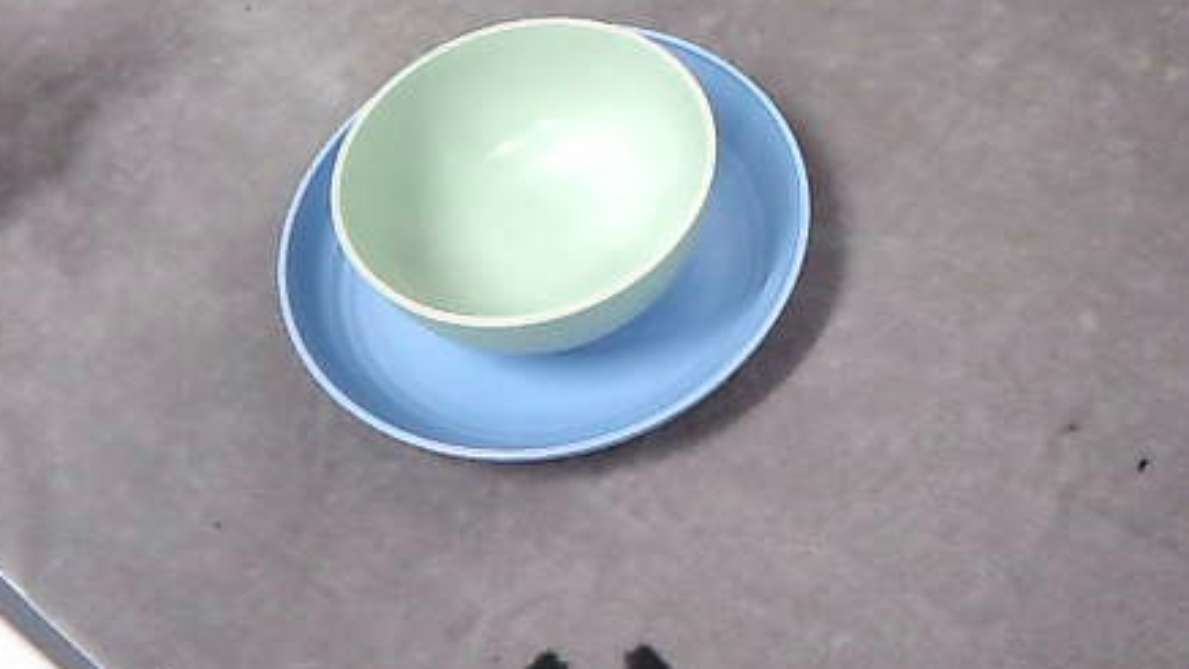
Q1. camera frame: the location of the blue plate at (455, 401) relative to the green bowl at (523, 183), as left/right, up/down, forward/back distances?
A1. 22 millimeters left, 84 millimeters down and 38 millimeters back

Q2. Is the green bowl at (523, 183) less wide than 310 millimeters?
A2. yes

